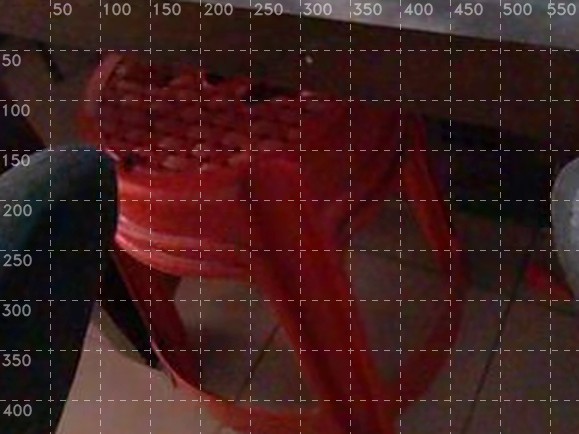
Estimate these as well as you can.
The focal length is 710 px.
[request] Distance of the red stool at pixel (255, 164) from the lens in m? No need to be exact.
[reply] around 0.52 metres
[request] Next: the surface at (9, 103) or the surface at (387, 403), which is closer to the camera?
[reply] the surface at (9, 103)
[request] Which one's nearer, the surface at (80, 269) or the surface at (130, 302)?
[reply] the surface at (80, 269)
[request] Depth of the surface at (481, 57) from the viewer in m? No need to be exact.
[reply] around 0.20 metres
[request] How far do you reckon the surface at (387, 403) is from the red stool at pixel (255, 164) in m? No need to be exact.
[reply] around 0.38 metres
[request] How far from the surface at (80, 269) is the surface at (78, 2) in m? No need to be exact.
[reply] around 0.23 metres
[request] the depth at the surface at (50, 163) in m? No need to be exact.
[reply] around 0.09 metres
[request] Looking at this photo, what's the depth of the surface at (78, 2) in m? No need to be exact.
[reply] around 0.29 metres
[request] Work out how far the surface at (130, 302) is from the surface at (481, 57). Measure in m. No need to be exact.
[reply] around 0.75 metres
